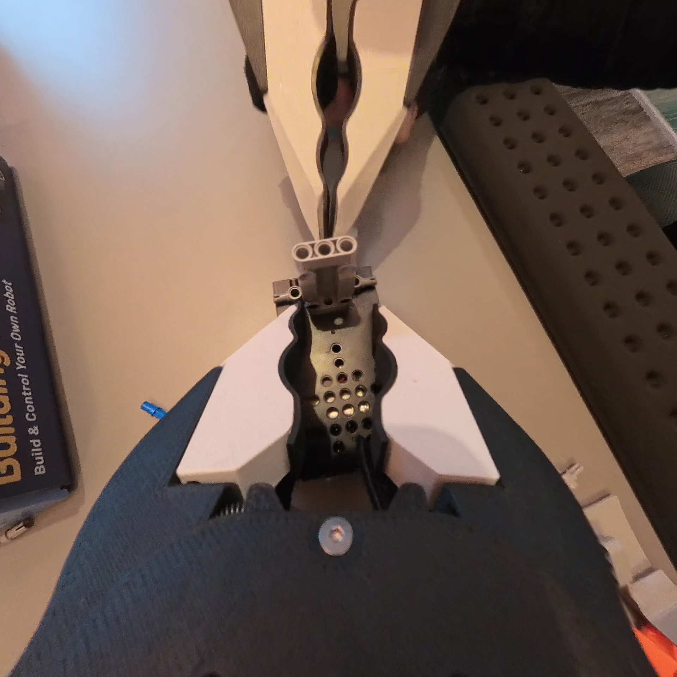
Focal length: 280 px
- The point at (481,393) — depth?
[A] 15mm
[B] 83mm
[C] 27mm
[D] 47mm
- [B]
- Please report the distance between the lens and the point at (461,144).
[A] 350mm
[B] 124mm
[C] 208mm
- [C]
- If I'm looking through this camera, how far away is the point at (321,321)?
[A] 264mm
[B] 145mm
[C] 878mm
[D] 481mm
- [B]
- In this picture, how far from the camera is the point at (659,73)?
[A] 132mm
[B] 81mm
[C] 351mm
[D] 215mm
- [D]
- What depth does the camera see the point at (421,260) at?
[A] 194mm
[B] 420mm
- [A]
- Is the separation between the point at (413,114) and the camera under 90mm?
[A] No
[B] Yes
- [A]
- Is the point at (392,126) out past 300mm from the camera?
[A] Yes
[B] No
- [B]
